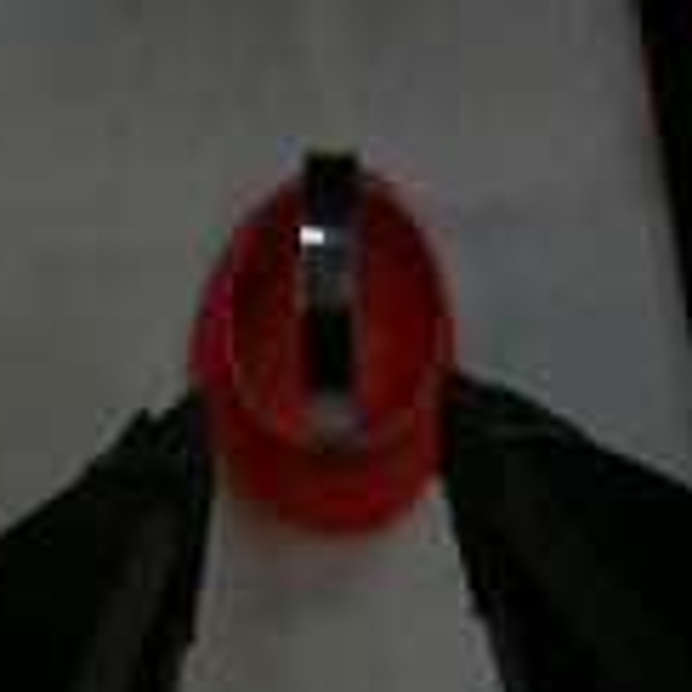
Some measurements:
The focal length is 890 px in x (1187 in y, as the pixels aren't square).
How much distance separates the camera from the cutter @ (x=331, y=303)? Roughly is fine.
20 cm
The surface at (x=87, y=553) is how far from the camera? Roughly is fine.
9 cm
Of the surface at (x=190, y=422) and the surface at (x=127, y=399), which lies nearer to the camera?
the surface at (x=190, y=422)
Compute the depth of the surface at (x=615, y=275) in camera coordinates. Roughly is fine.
28 cm
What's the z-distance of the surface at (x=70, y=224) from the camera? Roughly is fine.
29 cm
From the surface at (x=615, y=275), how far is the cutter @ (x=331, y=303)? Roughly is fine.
12 cm
